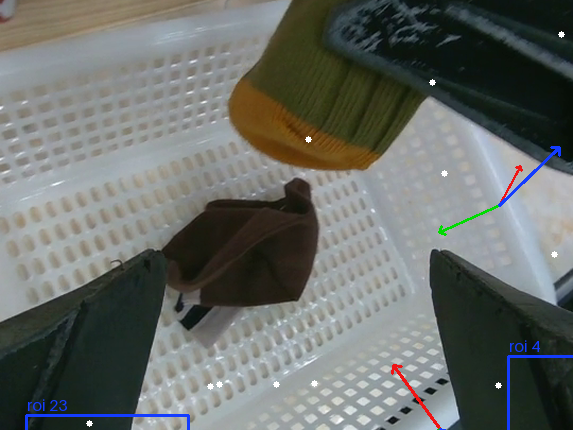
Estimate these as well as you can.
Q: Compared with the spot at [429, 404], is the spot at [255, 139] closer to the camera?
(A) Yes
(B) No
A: (A) Yes
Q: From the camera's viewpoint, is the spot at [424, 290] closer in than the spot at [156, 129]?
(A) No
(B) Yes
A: (A) No
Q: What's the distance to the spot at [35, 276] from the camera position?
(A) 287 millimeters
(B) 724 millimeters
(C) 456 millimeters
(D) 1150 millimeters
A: (A) 287 millimeters
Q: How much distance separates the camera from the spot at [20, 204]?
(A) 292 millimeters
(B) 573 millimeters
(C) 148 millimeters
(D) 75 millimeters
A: (A) 292 millimeters
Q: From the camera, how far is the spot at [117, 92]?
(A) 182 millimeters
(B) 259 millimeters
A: (B) 259 millimeters
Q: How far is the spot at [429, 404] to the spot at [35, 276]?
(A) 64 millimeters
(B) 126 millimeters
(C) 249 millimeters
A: (C) 249 millimeters
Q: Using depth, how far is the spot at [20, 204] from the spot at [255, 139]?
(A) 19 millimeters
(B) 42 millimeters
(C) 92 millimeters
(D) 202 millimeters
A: (D) 202 millimeters
